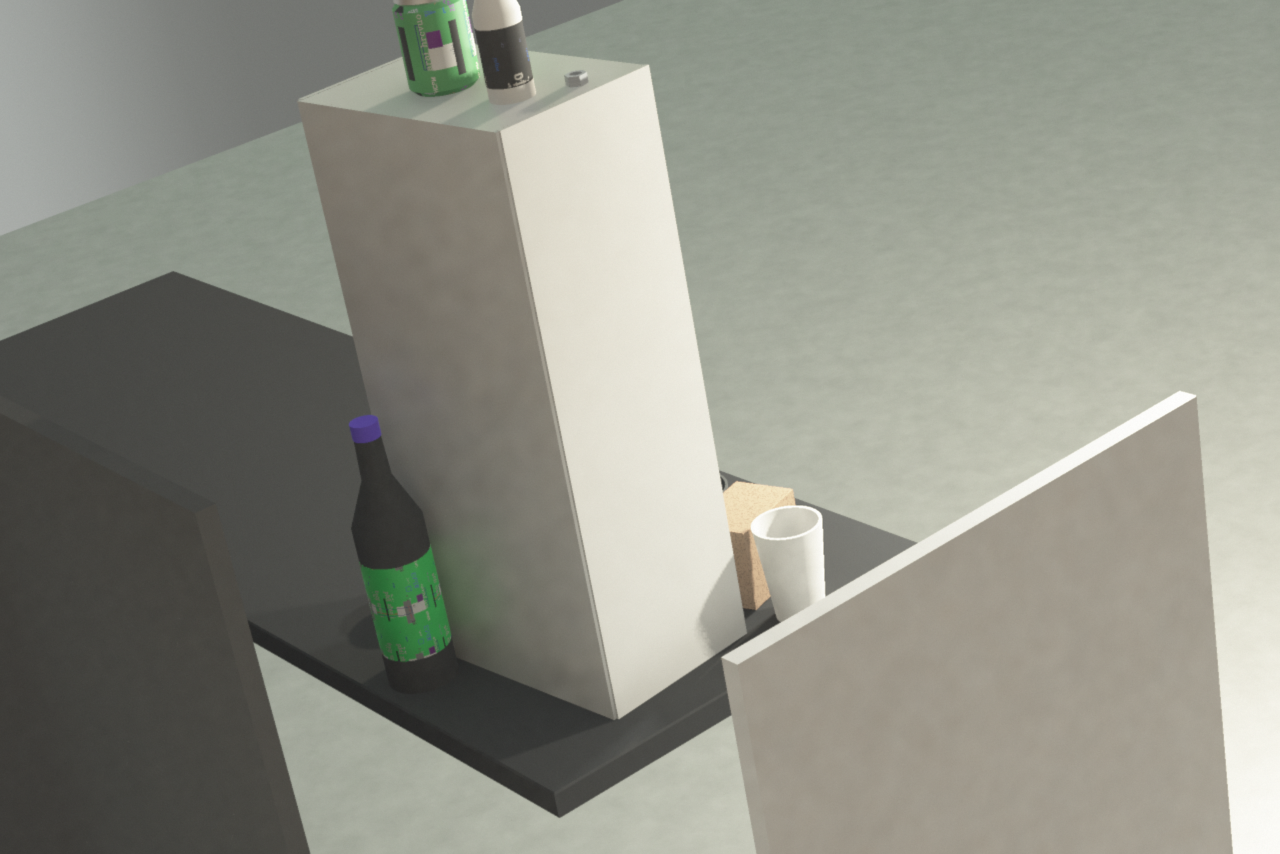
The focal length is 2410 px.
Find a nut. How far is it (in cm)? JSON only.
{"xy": [576, 78], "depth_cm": 225.0}
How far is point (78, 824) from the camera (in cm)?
258.2
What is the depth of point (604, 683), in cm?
240.7
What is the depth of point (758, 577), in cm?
257.2
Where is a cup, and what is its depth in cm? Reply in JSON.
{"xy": [791, 557], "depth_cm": 248.8}
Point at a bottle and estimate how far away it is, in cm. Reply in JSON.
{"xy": [399, 572], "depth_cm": 247.7}
